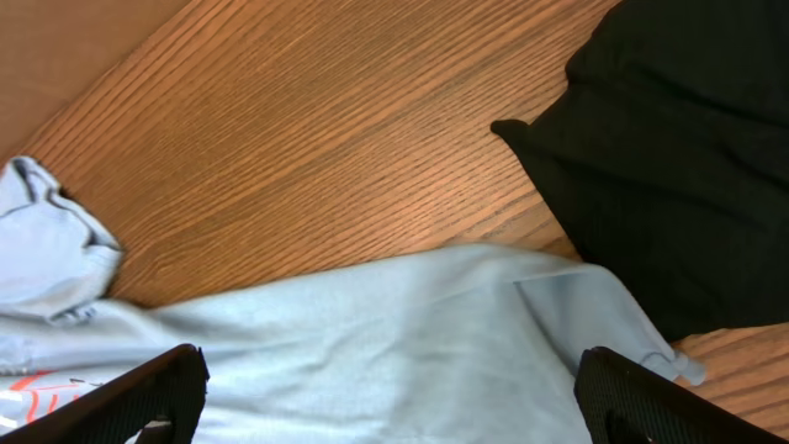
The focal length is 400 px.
Q: In the left-right direction, how far is the black garment seen at x=654, y=153 from the fingers? Roughly is fine.
A: 138 millimetres right
Q: What is the projected distance from the fingertips to the black garment seen at x=654, y=153 along the approach direction? Roughly is fine.
A: 134 millimetres
